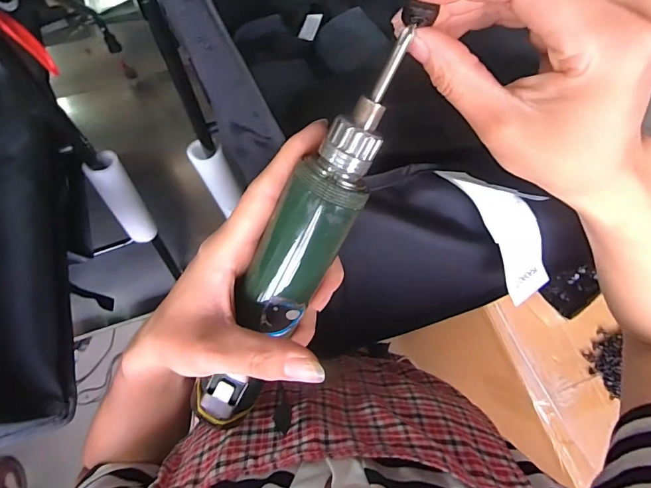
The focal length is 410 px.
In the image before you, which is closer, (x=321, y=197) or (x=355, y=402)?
(x=321, y=197)

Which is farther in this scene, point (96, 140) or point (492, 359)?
point (96, 140)

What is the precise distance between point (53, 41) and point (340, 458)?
103.8cm

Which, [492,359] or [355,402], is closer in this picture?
[355,402]

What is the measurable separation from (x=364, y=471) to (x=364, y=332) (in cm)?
12.5

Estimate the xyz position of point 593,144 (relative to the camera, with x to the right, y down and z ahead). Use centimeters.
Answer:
(10.8, -4.1, 17.2)

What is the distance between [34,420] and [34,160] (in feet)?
0.841

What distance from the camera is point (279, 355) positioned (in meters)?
0.191

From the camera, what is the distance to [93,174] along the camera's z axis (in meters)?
0.487

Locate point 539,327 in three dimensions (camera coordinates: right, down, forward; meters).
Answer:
(0.328, 0.128, 0.648)

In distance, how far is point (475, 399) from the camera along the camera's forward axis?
2.551ft

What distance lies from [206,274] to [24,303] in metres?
0.272

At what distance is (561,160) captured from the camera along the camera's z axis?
0.598 ft

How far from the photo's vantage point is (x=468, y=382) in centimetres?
78.9

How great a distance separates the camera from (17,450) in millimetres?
1127

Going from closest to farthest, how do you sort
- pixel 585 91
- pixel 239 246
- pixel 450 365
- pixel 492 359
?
1. pixel 585 91
2. pixel 239 246
3. pixel 492 359
4. pixel 450 365

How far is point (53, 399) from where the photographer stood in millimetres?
345

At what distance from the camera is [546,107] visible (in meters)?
0.167

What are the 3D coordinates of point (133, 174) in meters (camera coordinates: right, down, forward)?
(-0.403, -0.145, 0.831)

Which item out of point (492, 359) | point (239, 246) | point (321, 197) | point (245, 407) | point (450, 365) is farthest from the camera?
point (450, 365)

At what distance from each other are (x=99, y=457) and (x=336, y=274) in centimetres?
26.0

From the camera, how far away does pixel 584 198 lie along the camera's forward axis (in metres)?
0.201

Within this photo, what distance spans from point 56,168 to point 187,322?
336 mm
